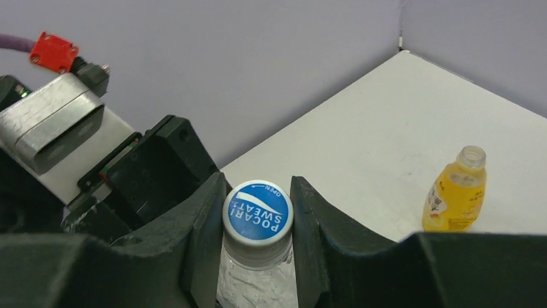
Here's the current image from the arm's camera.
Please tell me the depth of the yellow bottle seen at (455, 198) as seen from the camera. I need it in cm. Somewhere near 43.4 cm.
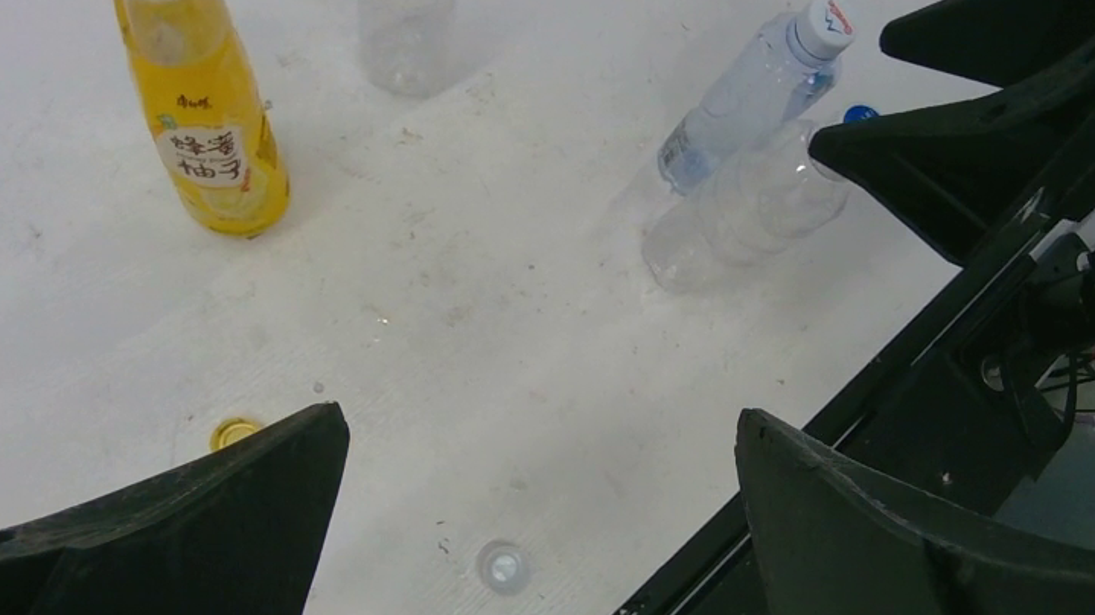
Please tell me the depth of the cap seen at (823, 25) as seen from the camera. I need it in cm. Somewhere near 35.0 cm.
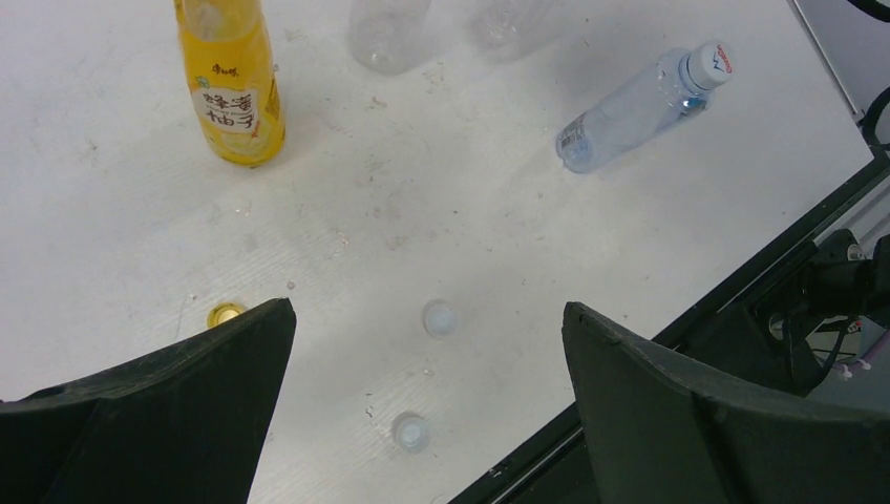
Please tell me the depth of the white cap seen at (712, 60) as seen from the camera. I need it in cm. Somewhere near 31.1 cm.
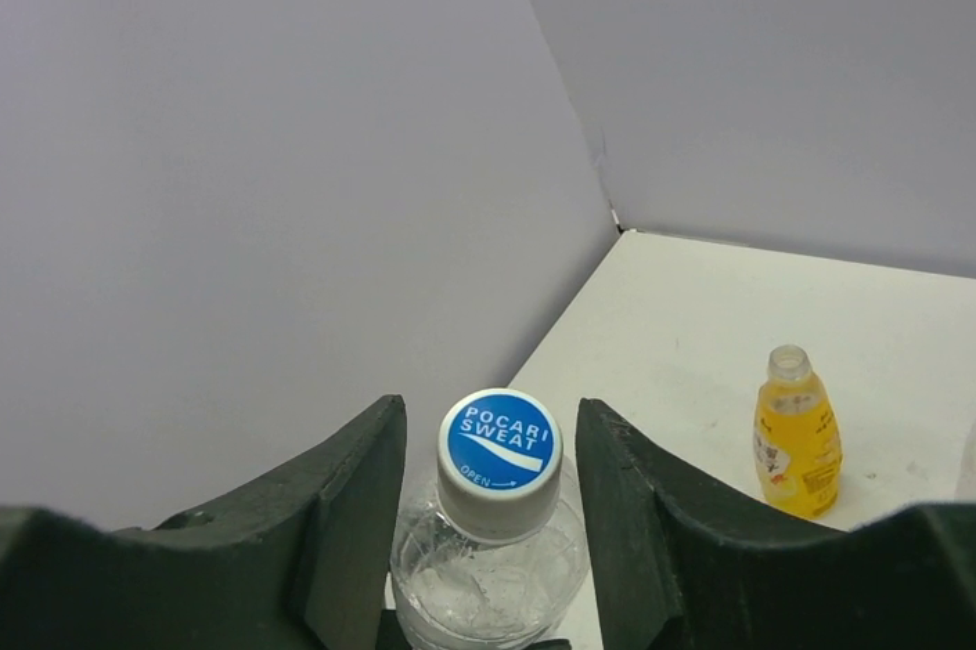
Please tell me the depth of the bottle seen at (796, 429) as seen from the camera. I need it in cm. Somewhere near 48.0 cm.
